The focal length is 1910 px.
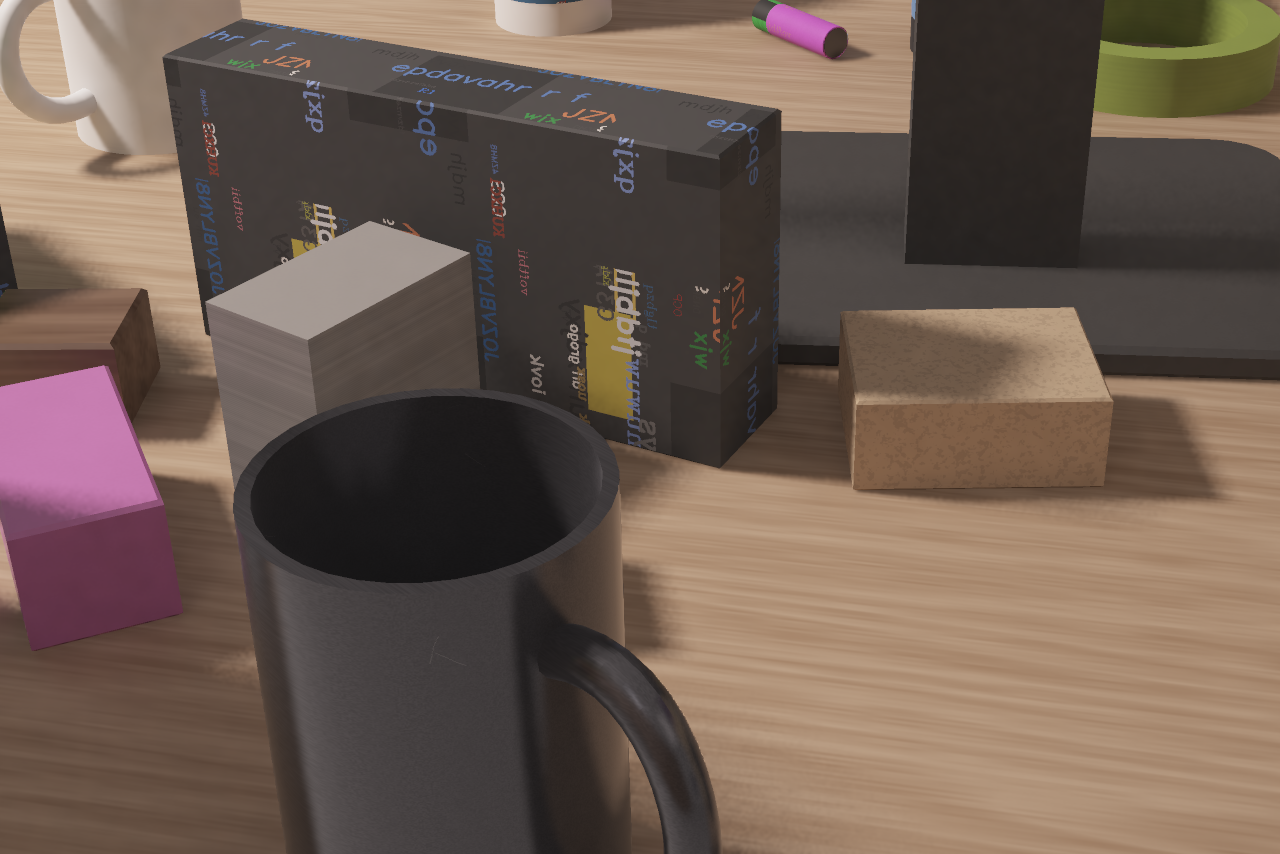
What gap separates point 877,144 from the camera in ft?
2.32

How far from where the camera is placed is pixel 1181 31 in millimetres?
816

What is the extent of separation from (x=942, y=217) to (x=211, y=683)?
28.3 centimetres

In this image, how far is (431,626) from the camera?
31.3 centimetres

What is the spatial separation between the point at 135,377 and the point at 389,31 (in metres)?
0.34

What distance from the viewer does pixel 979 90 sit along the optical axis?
1.924 ft

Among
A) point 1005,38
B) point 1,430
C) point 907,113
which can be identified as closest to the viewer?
point 1,430

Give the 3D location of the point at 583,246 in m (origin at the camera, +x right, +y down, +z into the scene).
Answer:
(-0.015, -0.049, 0.517)

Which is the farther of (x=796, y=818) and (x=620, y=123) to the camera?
(x=620, y=123)

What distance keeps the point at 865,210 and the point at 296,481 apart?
1.118ft

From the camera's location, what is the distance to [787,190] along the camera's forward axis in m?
0.67

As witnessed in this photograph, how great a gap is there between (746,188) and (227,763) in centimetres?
19.8

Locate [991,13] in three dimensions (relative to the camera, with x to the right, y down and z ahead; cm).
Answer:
(10.6, -12.4, 57.4)

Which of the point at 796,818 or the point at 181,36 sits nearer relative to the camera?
the point at 796,818

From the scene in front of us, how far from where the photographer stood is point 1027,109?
588 mm

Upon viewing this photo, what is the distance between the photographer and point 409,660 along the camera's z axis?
317 mm

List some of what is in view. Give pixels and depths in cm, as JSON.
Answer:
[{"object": "block", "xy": [80, 337], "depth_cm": 54.5}, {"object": "battery", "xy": [800, 28], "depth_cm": 82.0}]

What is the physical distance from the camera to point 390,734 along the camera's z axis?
1.067 feet
